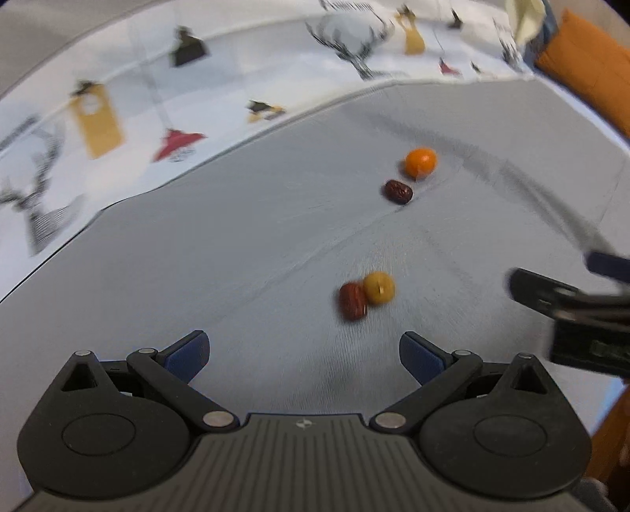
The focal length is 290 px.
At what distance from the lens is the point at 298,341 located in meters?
0.21

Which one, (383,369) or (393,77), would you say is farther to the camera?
(393,77)

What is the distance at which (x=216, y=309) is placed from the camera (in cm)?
23.1

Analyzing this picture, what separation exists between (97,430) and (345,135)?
382 mm

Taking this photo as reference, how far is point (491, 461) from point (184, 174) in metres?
0.38

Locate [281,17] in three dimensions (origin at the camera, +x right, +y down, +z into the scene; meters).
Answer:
(-0.041, -0.394, 0.348)

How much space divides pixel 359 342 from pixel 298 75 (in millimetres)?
435

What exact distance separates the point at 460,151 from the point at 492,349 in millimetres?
259

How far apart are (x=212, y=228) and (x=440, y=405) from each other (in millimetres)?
261

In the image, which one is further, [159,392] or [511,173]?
[511,173]

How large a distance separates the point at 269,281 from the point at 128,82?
1.208 feet

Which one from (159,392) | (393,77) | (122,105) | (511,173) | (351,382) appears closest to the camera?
(159,392)

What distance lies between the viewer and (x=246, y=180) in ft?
1.04

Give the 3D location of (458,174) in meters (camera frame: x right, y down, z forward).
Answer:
(0.181, -0.105, 0.307)

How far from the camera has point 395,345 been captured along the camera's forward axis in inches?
8.14

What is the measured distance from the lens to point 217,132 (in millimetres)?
378

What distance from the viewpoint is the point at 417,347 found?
0.385 ft

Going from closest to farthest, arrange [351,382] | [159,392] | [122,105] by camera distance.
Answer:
[159,392], [351,382], [122,105]

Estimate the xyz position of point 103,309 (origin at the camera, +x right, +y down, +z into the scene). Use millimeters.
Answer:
(-198, 46, 233)

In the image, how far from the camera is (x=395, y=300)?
8.99 inches

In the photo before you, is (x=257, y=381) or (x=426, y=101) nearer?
(x=257, y=381)

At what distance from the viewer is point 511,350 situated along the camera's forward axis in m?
0.19

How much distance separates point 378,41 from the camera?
438mm
